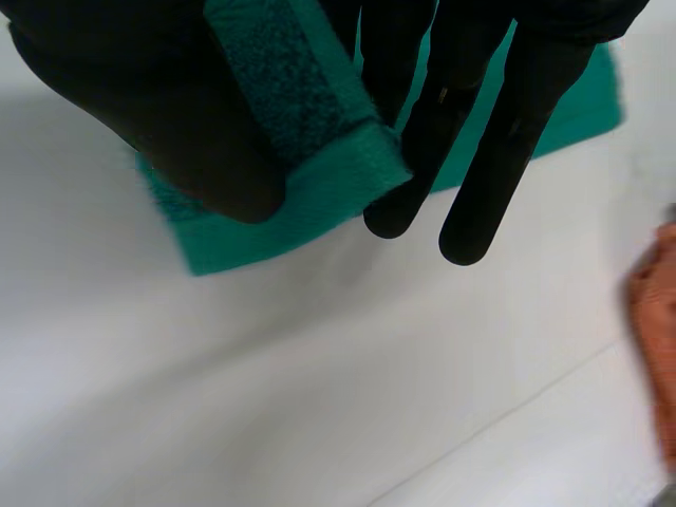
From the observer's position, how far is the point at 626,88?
0.29 meters

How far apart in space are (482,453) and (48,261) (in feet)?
0.74

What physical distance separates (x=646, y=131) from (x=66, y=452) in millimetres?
390

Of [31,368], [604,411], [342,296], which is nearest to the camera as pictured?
[31,368]

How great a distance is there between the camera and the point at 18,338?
0.14m

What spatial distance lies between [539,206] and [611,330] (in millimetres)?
102

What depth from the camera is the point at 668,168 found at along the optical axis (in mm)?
309

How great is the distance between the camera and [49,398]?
0.478 feet

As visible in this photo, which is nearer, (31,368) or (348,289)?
(31,368)

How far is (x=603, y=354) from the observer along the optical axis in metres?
0.27

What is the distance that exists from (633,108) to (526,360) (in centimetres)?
20.0

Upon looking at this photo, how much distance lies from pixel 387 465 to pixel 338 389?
0.158 feet

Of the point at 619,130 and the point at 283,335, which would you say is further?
the point at 619,130

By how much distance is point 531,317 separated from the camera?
0.797 feet

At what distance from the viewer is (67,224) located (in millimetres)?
150

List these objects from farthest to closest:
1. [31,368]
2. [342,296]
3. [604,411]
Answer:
[604,411], [342,296], [31,368]

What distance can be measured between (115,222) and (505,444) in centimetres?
22.9

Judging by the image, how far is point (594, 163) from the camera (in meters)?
0.27

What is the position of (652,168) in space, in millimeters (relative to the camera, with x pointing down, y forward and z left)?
(-59, 300, -231)

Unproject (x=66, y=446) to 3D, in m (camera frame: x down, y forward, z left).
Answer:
(0.070, 0.147, 0.096)

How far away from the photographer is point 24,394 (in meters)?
0.14

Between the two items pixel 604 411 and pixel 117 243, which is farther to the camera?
pixel 604 411

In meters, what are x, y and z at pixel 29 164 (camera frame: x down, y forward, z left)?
(-0.030, 0.145, 0.108)
